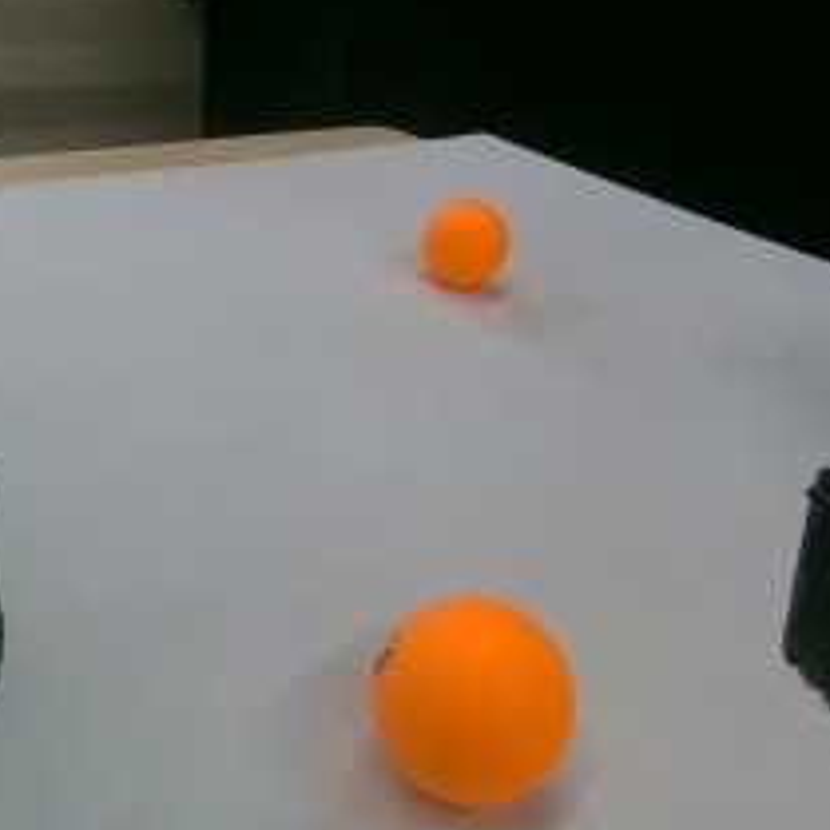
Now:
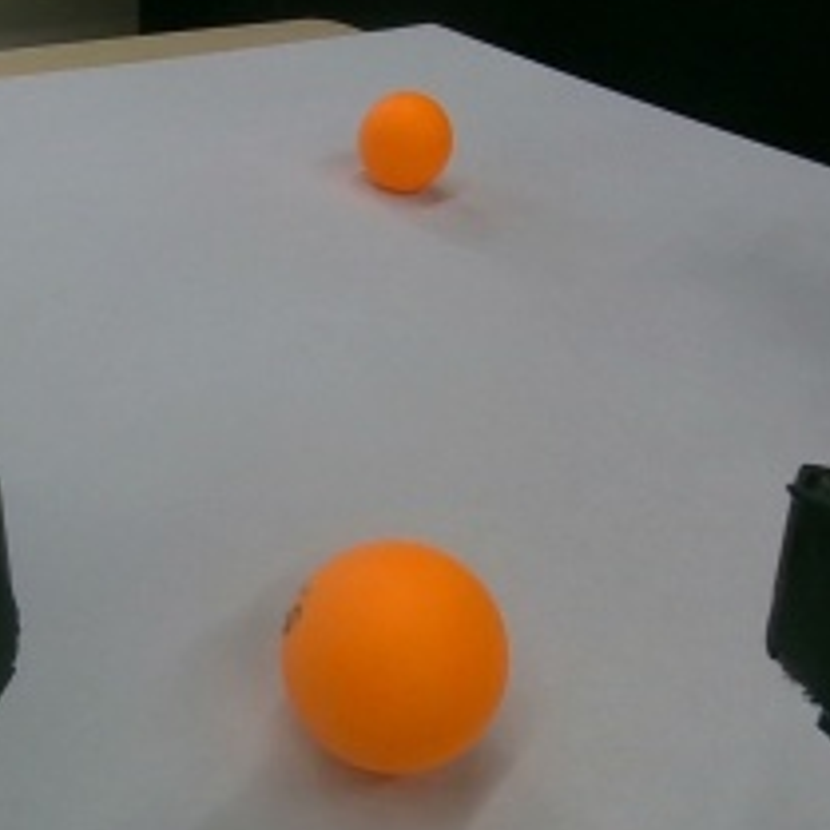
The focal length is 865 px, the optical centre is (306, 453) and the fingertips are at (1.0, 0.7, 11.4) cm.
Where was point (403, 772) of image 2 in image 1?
[478, 804]
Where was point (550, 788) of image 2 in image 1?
[613, 826]
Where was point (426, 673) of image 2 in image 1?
[501, 712]
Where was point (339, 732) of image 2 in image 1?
[420, 765]
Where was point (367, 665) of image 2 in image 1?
[451, 701]
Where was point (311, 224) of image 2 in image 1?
[378, 316]
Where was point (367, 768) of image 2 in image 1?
[445, 799]
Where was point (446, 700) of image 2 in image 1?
[519, 738]
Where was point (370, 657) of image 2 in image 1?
[455, 694]
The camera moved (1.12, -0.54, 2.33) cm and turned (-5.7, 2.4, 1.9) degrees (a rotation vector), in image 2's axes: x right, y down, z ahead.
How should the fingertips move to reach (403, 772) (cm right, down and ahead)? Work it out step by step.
In image 1: (478, 804)
Lens distortion: small
Corrected for the turn = (478, 804) rotated by (5.7, -2.4, -1.9) degrees = (445, 700)
Shift in y = 700 − 772 = -72 px
Pixels from centre = 700 − 453 = 247 px
Depth = (focal length × move down − pixels from centre × move ahead) / shift = (865 × (-0.54) − 247 × 2.33) / (-72) = (-467.1 − 575.51) / (-72) = -1042.61 / (-72) = 14.5 cm
Right of the camera = (x − centre x) × depth / focal length = (403 − 306) × 14.5 / 865 = 1.6 cm
Down from the camera = (y − centre y) × depth / focal length = (772 − 453) × 14.5 / 865 = 5.3 cm
From the fingertips = (right, down, depth) − fingertips = (1.6, 5.3, 14.5) − (1.0, 0.7, 11.4) = (0.6, 4.6, 3.1) cm
Between the fingers? no
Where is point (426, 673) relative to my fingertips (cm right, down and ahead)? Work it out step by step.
In image 1: (501, 712)
Lens distortion: small
Corrected for the turn = (501, 712) rotated by (5.7, -2.4, -1.9) degrees = (466, 613)
Shift in y = 613 − 673 = -60 px
Pixels from centre = 613 − 453 = 160 px
Depth = (focal length × move down − pixels from centre × move ahead) / shift = (865 × (-0.54) − 160 × 2.33) / (-60) = (-467.1 − 372.8) / (-60) = -839.9 / (-60) = 14.0 cm
Right of the camera = (x − centre x) × depth / focal length = (426 − 306) × 14.0 / 865 = 1.9 cm
Down from the camera = (y − centre y) × depth / focal length = (673 − 453) × 14.0 / 865 = 3.6 cm
From the fingertips = (right, down, depth) − fingertips = (1.9, 3.6, 14.0) − (1.0, 0.7, 11.4) = (0.9, 2.9, 2.6) cm
Between the fingers? no
